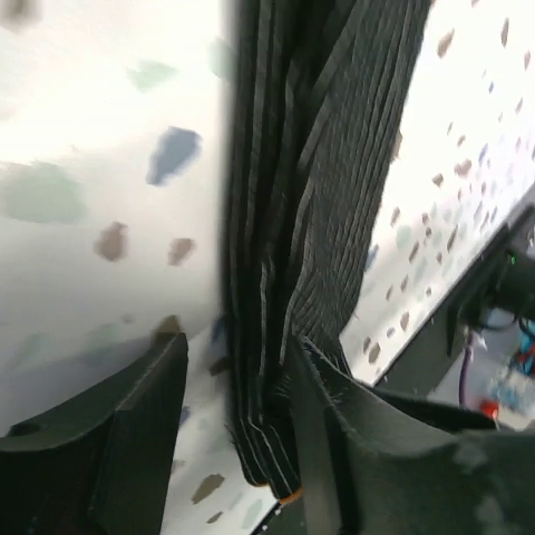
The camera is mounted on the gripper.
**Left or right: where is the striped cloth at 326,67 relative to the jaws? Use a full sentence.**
Horizontally, the striped cloth at 326,67 is offset from the gripper to the right.

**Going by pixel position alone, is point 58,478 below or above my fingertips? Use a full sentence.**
In the photo, point 58,478 is below the fingertips.

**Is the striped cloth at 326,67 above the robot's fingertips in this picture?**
Yes.

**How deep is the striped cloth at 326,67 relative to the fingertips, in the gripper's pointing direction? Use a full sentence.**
Along the tool axis, the striped cloth at 326,67 sits beyond the tool tip by 5.9 cm.

